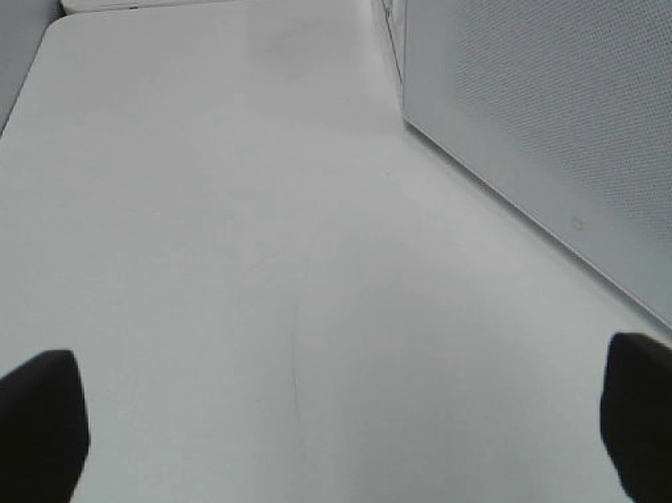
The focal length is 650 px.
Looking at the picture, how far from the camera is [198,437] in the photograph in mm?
381

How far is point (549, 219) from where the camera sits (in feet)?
1.466

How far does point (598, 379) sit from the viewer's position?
38.7 cm

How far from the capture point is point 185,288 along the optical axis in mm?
452

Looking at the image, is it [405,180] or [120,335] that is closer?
[120,335]

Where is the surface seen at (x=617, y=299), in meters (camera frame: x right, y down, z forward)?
(0.180, 0.030, 0.423)

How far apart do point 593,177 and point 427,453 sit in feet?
0.613

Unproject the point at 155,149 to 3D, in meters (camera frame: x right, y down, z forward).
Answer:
(-0.154, -0.087, 0.551)

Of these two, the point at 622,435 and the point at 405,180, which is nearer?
the point at 622,435

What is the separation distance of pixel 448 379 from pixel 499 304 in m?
0.066

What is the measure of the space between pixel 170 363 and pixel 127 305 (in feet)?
0.198

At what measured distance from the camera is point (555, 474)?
353 mm

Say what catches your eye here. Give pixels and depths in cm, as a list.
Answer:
- white worktop (206, 188): 51.6 cm
- finely dotted white panel (577, 82): 36.1 cm

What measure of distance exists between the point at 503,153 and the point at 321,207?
0.457 ft

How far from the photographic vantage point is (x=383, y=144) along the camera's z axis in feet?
1.755

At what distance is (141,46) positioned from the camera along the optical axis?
65.9 centimetres

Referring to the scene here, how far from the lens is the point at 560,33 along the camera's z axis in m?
0.354

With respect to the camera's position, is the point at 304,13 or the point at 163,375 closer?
the point at 163,375
